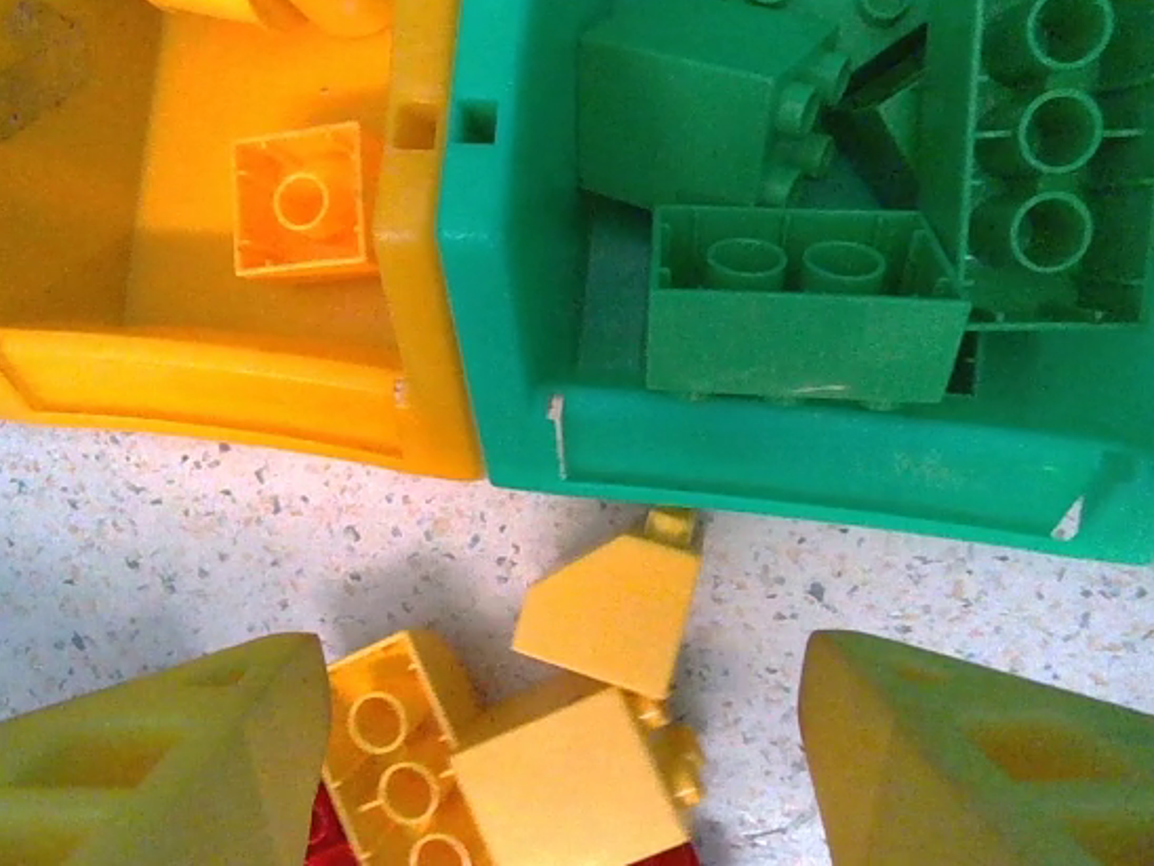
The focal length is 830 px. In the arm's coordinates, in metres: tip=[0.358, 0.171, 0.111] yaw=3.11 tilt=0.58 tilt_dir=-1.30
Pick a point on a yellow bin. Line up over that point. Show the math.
Yellow bin: at (64, 119)
Going straight down, the gripper lands at: (628, 581)
Offset right in the picture ≈ -0.128 m
Offset up in the picture ≈ 0.102 m
Picture right, in the arm's axes = (cos(yaw), sin(yaw)) = (cos(3.11), sin(3.11)) = (-1.000, 0.032)
Picture up, in the arm's axes = (-sin(yaw), cos(yaw)) = (-0.032, -1.000)
Move = offset right * picture right + offset up * picture up = -0.128 * (-1.000, 0.032) + 0.102 * (-0.032, -1.000) = (0.125, -0.106) m
New position = tip + move = (0.358, 0.171) + (0.125, -0.106) = (0.483, 0.065) m
Distance to move = sqrt(0.125^2 + (-0.106)^2) = 0.164 m
Lined up before the move (within 0.02 m)? 0.164 >= 0.02, so no
